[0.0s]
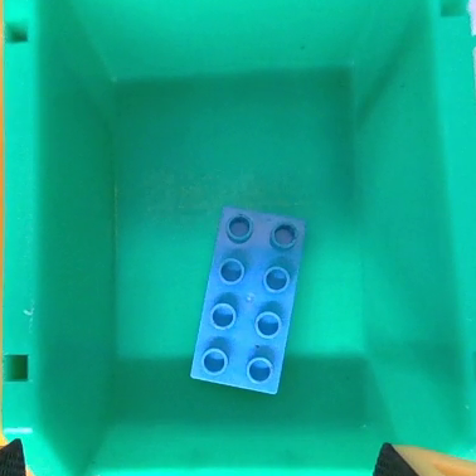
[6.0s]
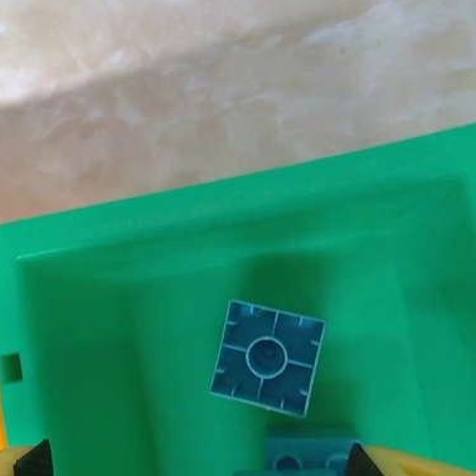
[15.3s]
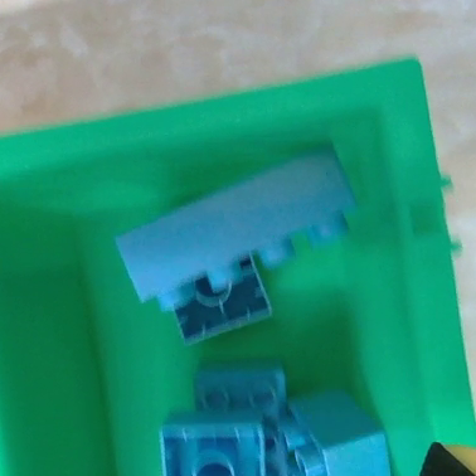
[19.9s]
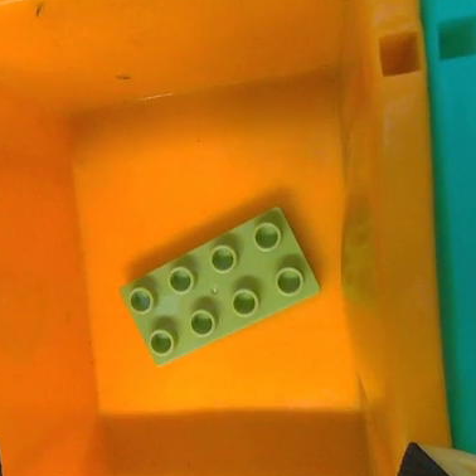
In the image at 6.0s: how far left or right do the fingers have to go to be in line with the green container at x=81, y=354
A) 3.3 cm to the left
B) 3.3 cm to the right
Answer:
A) 3.3 cm to the left
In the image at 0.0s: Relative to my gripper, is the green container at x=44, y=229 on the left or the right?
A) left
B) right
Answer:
A) left
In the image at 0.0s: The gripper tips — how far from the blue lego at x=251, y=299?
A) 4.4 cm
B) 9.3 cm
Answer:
B) 9.3 cm
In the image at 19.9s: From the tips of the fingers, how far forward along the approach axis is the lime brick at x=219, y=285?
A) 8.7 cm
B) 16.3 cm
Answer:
A) 8.7 cm
